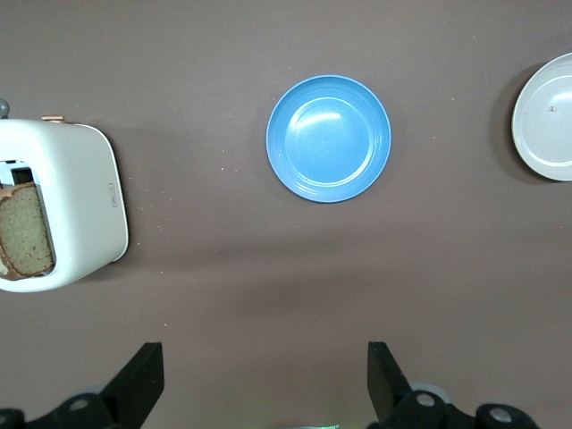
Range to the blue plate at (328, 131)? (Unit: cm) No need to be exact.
It's about 56 centimetres away.
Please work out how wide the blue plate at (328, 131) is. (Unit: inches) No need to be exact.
About 8 inches, judging by the image.
